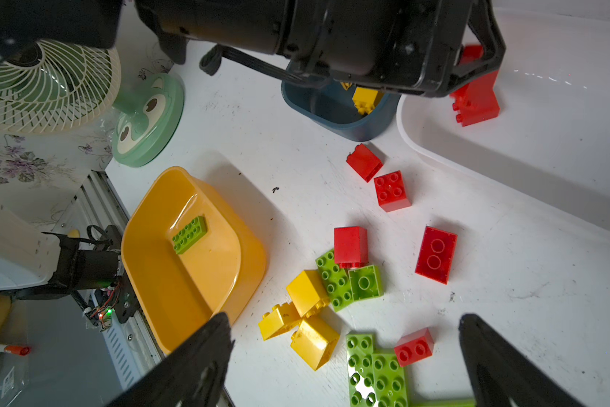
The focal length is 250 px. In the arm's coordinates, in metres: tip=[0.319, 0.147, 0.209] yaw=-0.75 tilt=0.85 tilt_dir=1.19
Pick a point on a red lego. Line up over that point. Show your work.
Red lego: at (439, 241)
Spot straight below the gripper: (407, 292)
Offset right in the picture: about 0.039 m
Offset up in the picture: about 0.050 m
Picture right, in the arm's axes = (cos(yaw), sin(yaw)) = (cos(-0.75), sin(-0.75)) = (0.732, -0.682)
Picture up, in the arm's axes = (-sin(yaw), cos(yaw)) = (0.682, 0.732)
Move = offset right * picture right + offset up * picture up = 0.039 * (0.732, -0.682) + 0.050 * (0.682, 0.732) = (0.063, 0.010) m
New position = tip + move = (0.319, 0.147) + (0.063, 0.010) = (0.382, 0.157) m
Distance to move = sqrt(0.063^2 + 0.010^2) = 0.064 m
Lined up before moving (within 0.02 m)? 0.064 >= 0.02, so no
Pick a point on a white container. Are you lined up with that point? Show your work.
White container: at (585, 142)
Spot straight below the gripper: (407, 292)
Offset right in the picture: about 0.185 m
Offset up in the picture: about 0.138 m
Picture right, in the arm's axes = (cos(yaw), sin(yaw)) = (cos(-0.75), sin(-0.75)) = (0.732, -0.682)
Picture up, in the arm's axes = (-sin(yaw), cos(yaw)) = (0.682, 0.732)
Move = offset right * picture right + offset up * picture up = 0.185 * (0.732, -0.682) + 0.138 * (0.682, 0.732) = (0.230, -0.025) m
New position = tip + move = (0.319, 0.147) + (0.230, -0.025) = (0.549, 0.122) m
Distance to move = sqrt(0.230^2 + (-0.025)^2) = 0.231 m
Lined up (within 0.02 m)? 0.231 >= 0.02, so no
